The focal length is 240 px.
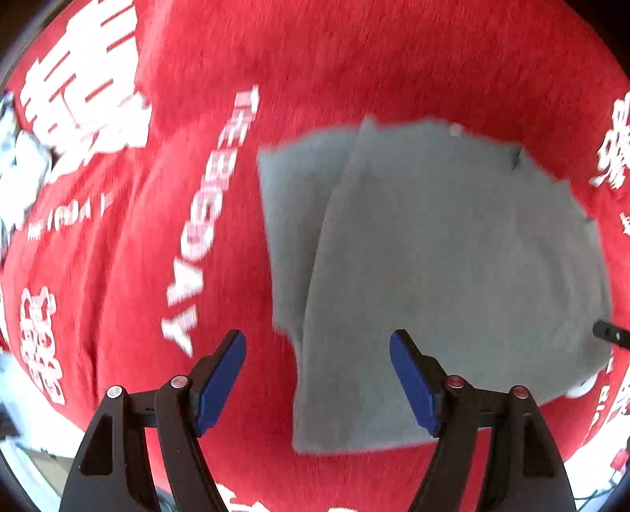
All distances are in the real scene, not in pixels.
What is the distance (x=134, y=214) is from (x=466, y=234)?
353 millimetres

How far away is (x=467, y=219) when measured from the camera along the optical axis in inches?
7.35

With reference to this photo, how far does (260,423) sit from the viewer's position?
0.15m

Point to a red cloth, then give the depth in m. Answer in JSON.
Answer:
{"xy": [335, 59], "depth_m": 0.172}

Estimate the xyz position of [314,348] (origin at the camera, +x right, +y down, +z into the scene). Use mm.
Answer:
(-1, 53, 158)

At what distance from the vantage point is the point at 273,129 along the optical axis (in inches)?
9.14

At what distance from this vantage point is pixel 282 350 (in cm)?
16.6

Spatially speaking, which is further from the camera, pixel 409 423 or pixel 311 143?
pixel 311 143

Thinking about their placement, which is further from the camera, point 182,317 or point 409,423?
point 182,317

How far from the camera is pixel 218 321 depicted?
173mm

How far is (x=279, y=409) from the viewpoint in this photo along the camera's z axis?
0.511ft

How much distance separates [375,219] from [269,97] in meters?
0.20

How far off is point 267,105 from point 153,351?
0.963ft

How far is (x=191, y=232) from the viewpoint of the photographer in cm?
19.7

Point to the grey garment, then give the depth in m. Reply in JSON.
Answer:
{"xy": [453, 276], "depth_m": 0.173}

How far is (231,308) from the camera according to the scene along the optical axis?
0.17m

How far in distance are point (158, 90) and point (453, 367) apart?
1.372 feet

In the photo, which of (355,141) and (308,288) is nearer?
(308,288)

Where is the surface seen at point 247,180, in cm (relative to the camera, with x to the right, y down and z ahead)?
(-6.3, -8.2, 21.0)
